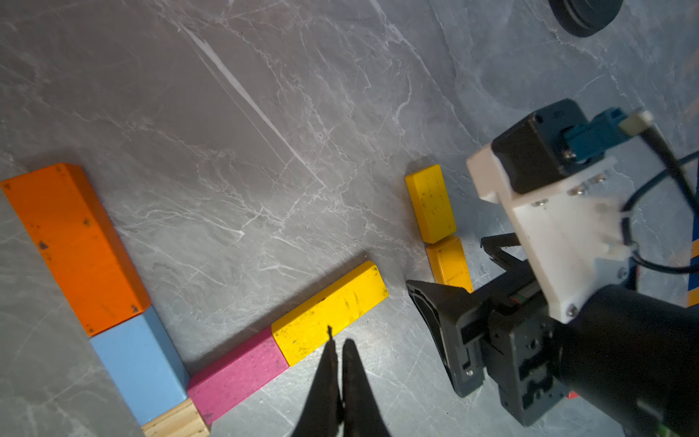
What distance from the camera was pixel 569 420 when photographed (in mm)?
314

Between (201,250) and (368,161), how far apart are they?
0.141 meters

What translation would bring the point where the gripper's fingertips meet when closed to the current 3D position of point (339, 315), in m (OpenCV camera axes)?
(-0.002, 0.023, 0.096)

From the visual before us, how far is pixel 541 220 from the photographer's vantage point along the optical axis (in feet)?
0.405

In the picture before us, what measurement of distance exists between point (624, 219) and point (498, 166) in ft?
0.205

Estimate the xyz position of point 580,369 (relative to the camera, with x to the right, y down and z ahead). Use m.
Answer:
(0.121, 0.073, 0.123)

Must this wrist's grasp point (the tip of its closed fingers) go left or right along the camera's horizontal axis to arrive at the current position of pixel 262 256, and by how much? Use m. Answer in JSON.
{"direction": "left", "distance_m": 0.060}

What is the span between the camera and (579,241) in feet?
0.410

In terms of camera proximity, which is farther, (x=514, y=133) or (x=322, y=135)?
(x=322, y=135)

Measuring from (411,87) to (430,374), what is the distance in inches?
9.95

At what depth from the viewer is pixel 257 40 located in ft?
0.569

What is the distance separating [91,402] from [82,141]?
153 mm

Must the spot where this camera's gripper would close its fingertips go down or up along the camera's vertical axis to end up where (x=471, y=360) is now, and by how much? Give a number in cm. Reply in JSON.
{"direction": "down", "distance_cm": 3.2}

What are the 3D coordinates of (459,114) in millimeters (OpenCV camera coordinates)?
(112, -90, 233)

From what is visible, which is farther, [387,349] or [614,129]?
[387,349]

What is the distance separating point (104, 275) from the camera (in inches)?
5.56

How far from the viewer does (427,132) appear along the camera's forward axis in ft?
0.732

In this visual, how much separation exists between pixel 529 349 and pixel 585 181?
0.277 ft

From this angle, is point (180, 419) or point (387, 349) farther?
point (387, 349)

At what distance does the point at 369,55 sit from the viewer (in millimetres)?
201

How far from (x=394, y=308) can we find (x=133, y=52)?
258 millimetres

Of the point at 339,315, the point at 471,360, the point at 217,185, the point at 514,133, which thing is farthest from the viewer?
the point at 339,315

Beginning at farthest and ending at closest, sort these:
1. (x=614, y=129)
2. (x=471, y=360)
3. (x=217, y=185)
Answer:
(x=217, y=185) > (x=471, y=360) > (x=614, y=129)

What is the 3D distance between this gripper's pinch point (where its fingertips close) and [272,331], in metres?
0.102

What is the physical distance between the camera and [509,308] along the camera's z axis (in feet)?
0.452

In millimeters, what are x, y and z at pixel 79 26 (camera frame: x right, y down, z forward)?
(-153, -104, 143)

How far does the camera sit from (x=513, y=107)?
0.254 meters
